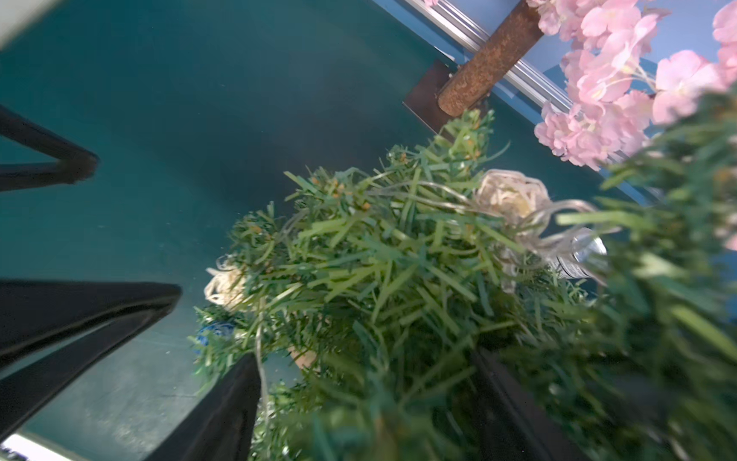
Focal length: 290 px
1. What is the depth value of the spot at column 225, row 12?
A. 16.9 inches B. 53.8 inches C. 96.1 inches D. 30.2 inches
A
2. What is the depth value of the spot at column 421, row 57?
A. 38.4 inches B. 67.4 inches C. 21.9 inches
C
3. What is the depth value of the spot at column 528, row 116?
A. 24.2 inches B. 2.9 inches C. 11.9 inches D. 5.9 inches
A
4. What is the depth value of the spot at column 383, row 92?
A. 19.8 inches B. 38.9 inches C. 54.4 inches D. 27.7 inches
A
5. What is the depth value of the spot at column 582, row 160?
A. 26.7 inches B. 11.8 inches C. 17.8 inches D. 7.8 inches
B
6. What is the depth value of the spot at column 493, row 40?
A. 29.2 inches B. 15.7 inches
B
